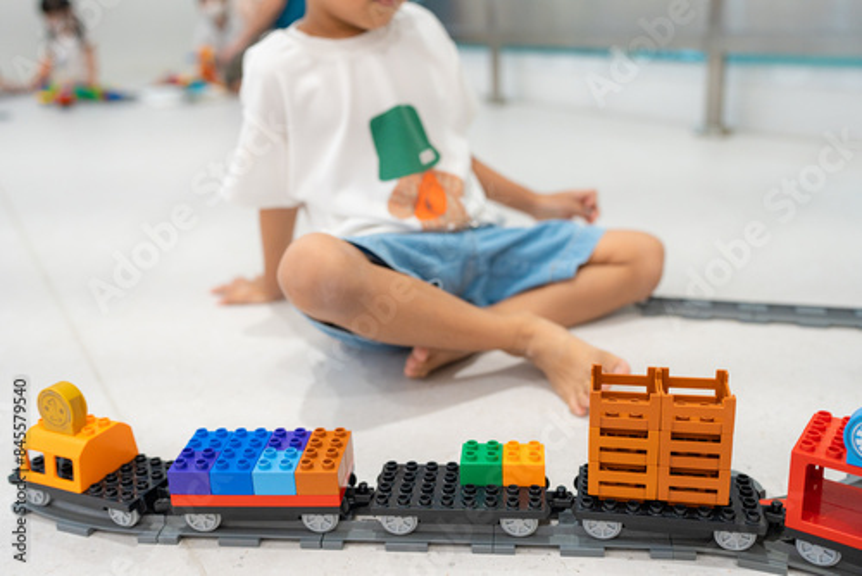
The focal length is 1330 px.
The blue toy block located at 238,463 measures 2.7 centimetres across.
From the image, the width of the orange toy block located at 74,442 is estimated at 7.0 centimetres.
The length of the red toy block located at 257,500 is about 12.8 centimetres.
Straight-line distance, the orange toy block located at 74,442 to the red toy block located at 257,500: 15.1 centimetres.
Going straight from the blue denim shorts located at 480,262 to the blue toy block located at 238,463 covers 40.7 centimetres.
